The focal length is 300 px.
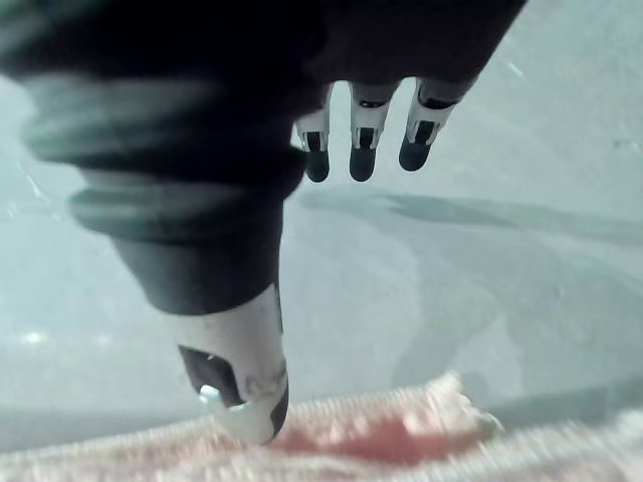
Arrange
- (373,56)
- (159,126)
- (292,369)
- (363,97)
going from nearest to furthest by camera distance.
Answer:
(159,126)
(373,56)
(363,97)
(292,369)

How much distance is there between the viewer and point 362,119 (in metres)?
0.160

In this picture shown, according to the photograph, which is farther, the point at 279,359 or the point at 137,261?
the point at 279,359

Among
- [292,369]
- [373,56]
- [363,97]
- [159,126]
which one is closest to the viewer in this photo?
[159,126]

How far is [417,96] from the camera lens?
0.463ft

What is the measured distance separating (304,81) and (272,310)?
5.3 cm

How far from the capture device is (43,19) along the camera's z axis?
0.036m

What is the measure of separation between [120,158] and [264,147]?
0.023m

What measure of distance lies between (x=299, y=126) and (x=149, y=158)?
0.423 ft

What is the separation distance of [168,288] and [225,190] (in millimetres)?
25

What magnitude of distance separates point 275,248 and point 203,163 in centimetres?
2.9

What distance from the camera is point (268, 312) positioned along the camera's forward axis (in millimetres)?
76

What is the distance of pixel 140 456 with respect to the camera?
166mm

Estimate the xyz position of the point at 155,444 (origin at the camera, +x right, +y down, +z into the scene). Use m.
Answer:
(-0.088, 0.108, 0.168)

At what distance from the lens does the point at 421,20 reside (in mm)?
62

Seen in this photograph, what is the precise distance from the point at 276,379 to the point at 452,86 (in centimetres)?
12.0

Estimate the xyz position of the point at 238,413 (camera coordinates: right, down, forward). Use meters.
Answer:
(-0.020, 0.043, 0.080)

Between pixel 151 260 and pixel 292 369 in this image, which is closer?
pixel 151 260

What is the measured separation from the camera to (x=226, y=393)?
0.076 metres

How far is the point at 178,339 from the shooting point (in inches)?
2.77

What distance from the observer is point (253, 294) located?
0.070m

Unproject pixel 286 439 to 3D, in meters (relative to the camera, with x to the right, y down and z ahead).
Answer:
(-0.014, 0.103, 0.166)

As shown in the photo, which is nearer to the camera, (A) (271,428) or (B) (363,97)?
(A) (271,428)
